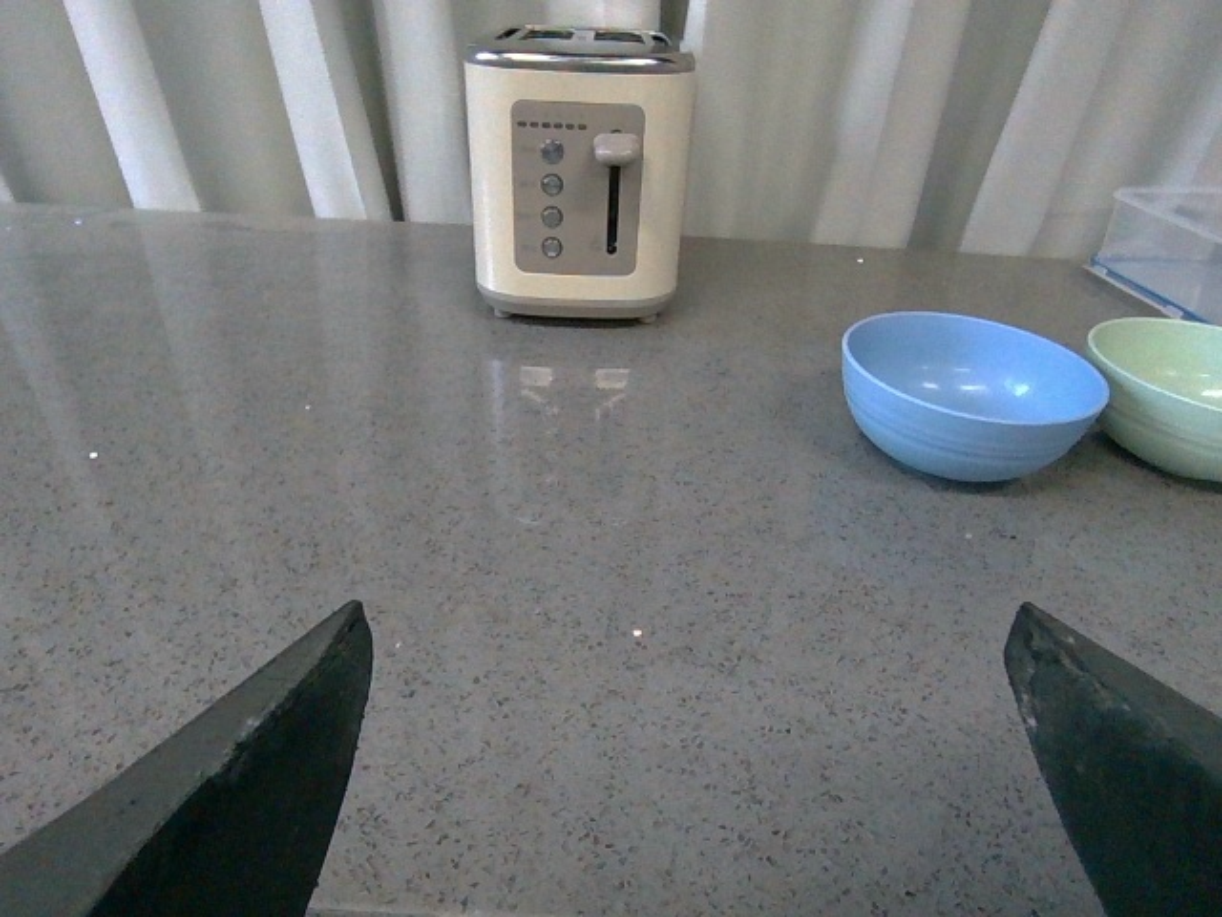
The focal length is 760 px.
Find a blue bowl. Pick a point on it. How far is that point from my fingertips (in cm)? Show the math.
Where the fingertips would meet: pixel (677, 630), depth ≈ 10.2 cm
Blue bowl: pixel (972, 392), depth ≈ 46.1 cm
Forward = object depth − fingertip depth = 46.1 − 10.2 = 35.9 cm
Right of the fingertips ≈ 21.1 cm
Down from the fingertips ≈ -6.8 cm
Distance = √(forward² + right² + down²) = √(35.9² + 21.1² + (-6.8)²) = 42.2 cm
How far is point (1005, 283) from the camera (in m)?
0.708
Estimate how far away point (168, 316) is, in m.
0.557
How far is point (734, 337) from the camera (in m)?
0.564
